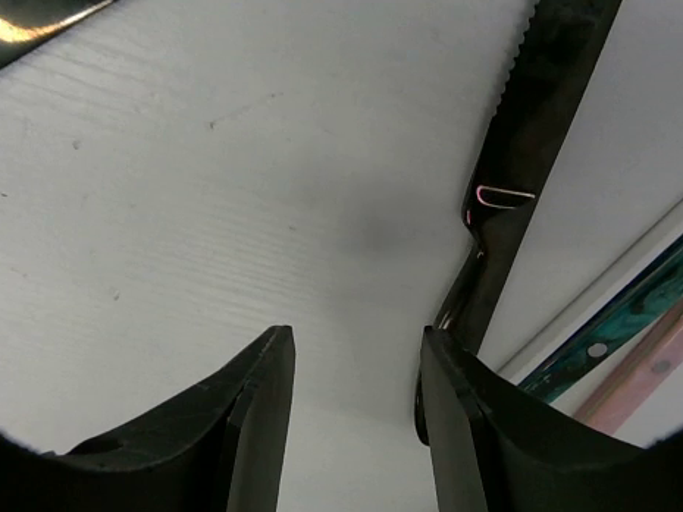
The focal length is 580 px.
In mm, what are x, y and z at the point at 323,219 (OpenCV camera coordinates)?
(-5, -10, 166)

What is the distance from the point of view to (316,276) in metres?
0.178

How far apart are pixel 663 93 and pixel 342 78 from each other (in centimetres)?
8.0

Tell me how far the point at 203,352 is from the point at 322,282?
0.052 meters

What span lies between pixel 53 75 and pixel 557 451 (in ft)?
0.449

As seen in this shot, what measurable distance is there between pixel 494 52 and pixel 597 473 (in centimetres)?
11.6

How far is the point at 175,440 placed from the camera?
76mm

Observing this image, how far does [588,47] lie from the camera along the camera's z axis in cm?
13.3

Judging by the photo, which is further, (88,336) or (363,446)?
(363,446)

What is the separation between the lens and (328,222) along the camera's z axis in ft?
0.545

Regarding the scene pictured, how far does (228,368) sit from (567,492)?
0.077 m

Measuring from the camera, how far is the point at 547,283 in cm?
18.0

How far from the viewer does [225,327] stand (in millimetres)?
192

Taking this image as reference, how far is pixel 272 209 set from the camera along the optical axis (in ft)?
0.537

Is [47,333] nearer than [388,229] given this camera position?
No

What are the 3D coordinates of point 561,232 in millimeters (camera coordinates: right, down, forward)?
(65, -7, 168)

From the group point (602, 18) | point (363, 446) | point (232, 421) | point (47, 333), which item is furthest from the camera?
point (363, 446)

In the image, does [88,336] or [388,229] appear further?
[88,336]

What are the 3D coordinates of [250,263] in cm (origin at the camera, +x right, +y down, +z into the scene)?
(-2.7, 0.2, 17.5)

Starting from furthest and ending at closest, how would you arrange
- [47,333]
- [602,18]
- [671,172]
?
1. [47,333]
2. [671,172]
3. [602,18]

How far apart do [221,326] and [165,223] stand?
42mm

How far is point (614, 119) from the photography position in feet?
0.482

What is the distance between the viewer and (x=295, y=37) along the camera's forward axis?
13.5cm
